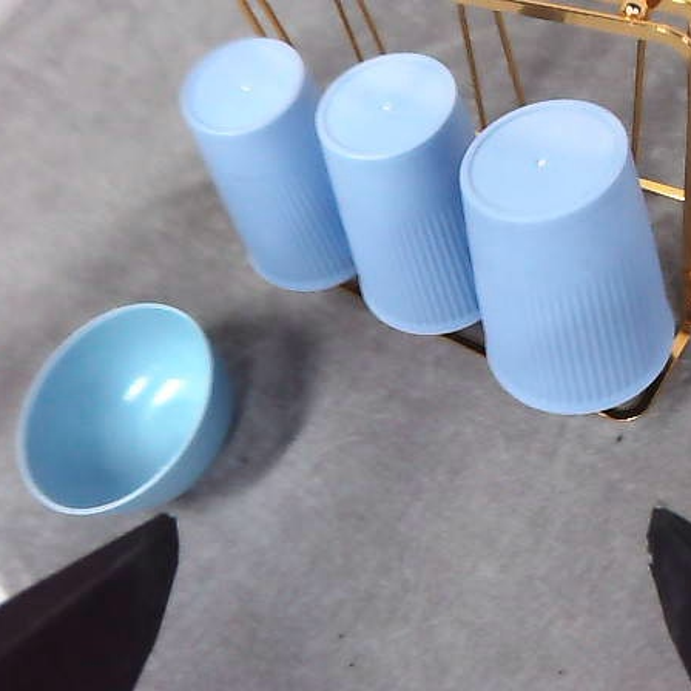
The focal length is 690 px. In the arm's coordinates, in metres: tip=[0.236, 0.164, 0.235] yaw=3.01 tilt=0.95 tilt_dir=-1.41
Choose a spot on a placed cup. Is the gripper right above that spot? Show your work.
Placed cup: pixel (392, 122)
Going straight down, the gripper lands at: (596, 674)
Gap right in the image ≈ -0.030 m
Gap up in the image ≈ 0.176 m
Image right, in the arm's axes = (cos(yaw), sin(yaw)) = (cos(3.01), sin(3.01)) = (-0.991, 0.131)
Image up, in the arm's axes = (-sin(yaw), cos(yaw)) = (-0.131, -0.991)
Move = gap right × image right + gap up × image up = -0.030 × (-0.991, 0.131) + 0.176 × (-0.131, -0.991) = (0.007, -0.178) m
New position = tip + move = (0.236, 0.164) + (0.007, -0.178) = (0.243, -0.014) m
Distance to move = √(0.007² + (-0.178)²) = 0.178 m
Lined up (within 0.02 m)? 0.178 ≥ 0.02, so no
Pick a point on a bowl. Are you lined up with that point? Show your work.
Bowl: pixel (128, 404)
Going straight down, the gripper lands at: (596, 674)
Gap right in the image ≈ -0.254 m
Gap up in the image ≈ 0.154 m
Image right, in the arm's axes = (cos(yaw), sin(yaw)) = (cos(3.01), sin(3.01)) = (-0.991, 0.131)
Image up, in the arm's axes = (-sin(yaw), cos(yaw)) = (-0.131, -0.991)
Move = gap right × image right + gap up × image up = -0.254 × (-0.991, 0.131) + 0.154 × (-0.131, -0.991) = (0.232, -0.186) m
New position = tip + move = (0.236, 0.164) + (0.232, -0.186) = (0.468, -0.022) m
Distance to move = √(0.232² + (-0.186)²) = 0.297 m
Lined up (within 0.02 m)? 0.297 ≥ 0.02, so no
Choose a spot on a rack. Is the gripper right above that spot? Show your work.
Rack: pixel (670, 30)
Going straight down, the gripper lands at: (596, 674)
Gap right in the image ≈ 0.067 m
Gap up in the image ≈ 0.152 m
Image right, in the arm's axes = (cos(yaw), sin(yaw)) = (cos(3.01), sin(3.01)) = (-0.991, 0.131)
Image up, in the arm's axes = (-sin(yaw), cos(yaw)) = (-0.131, -0.991)
Move = gap right × image right + gap up × image up = 0.067 × (-0.991, 0.131) + 0.152 × (-0.131, -0.991) = (-0.086, -0.142) m
New position = tip + move = (0.236, 0.164) + (-0.086, -0.142) = (0.150, 0.022) m
Distance to move = √((-0.086)² + (-0.142)²) = 0.166 m
Lined up (within 0.02 m)? 0.166 ≥ 0.02, so no
